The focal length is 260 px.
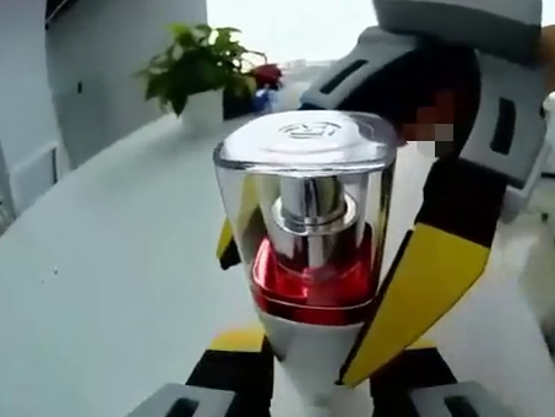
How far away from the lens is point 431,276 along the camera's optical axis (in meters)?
0.06

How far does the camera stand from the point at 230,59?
697mm

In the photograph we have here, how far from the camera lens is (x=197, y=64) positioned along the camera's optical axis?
2.138 ft

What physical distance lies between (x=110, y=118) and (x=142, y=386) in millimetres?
2922

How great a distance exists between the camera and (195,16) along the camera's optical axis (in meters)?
1.70

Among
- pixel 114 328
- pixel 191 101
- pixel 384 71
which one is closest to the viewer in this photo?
pixel 384 71

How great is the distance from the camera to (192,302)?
0.757 ft

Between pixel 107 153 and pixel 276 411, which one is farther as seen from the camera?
pixel 107 153

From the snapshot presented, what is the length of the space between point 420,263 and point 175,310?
0.754ft

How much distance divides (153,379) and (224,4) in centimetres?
236.4

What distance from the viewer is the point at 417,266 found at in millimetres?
59

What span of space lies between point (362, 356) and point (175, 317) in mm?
206

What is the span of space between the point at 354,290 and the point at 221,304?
189mm

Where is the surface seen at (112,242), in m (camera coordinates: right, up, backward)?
(-0.256, -0.048, -0.337)

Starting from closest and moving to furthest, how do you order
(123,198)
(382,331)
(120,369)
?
(382,331)
(120,369)
(123,198)

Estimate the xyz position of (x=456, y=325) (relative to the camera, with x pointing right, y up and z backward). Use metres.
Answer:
(0.145, -0.097, -0.161)

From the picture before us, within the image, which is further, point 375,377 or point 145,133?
point 145,133

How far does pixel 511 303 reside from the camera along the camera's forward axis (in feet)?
0.51

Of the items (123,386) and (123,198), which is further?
(123,198)

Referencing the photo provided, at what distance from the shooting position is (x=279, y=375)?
0.16m

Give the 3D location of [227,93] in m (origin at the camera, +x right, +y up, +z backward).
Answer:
(-0.170, 0.367, -0.773)

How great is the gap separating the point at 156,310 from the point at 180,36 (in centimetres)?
78.7

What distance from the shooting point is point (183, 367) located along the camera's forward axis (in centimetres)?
17.2
